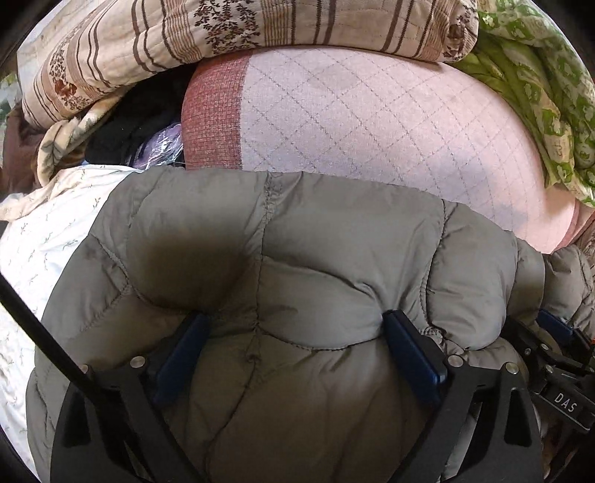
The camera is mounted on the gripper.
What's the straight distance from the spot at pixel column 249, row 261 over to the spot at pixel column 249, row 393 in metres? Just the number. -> 0.062
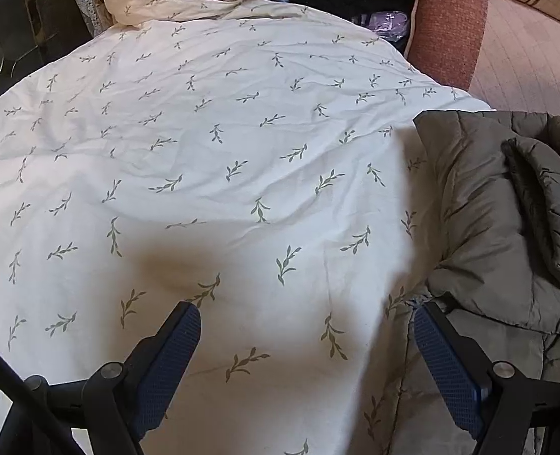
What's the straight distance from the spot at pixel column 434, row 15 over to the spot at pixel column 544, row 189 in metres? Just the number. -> 0.376
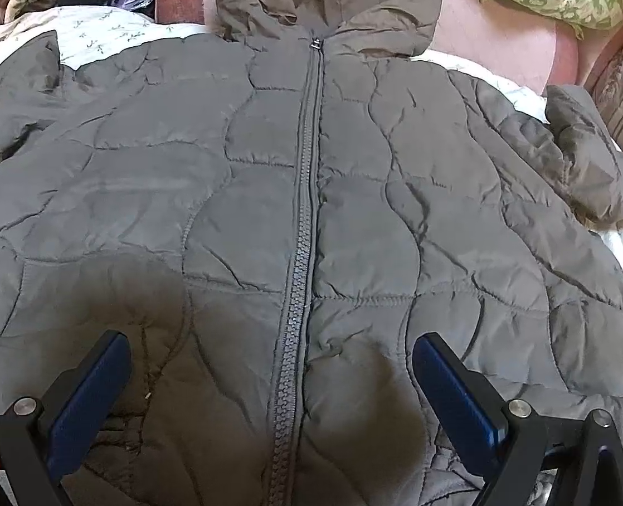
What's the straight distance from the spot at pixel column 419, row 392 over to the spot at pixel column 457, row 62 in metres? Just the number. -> 0.500
